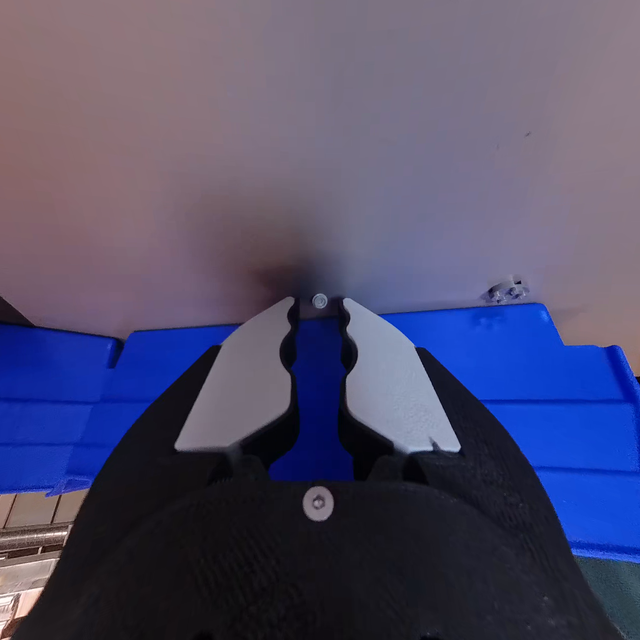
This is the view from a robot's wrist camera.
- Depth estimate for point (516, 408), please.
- 11 cm
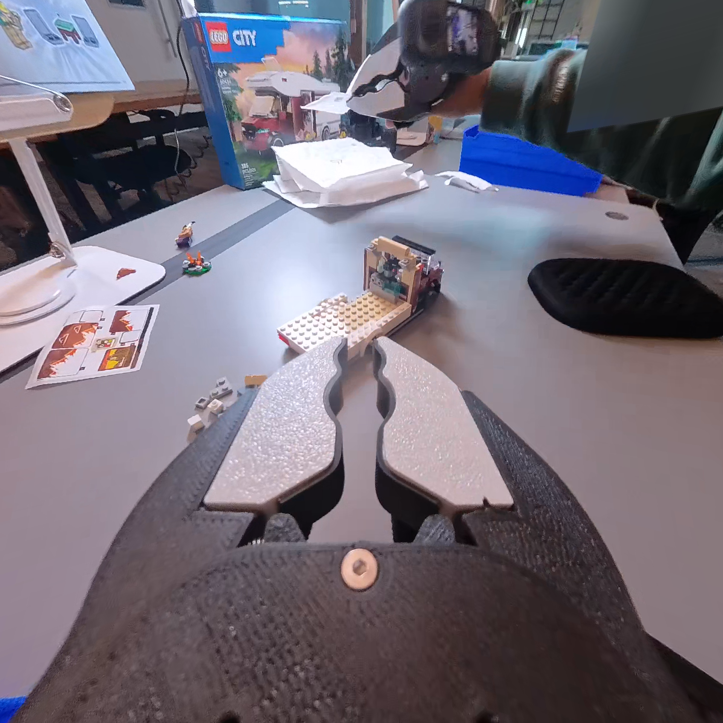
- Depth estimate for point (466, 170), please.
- 70 cm
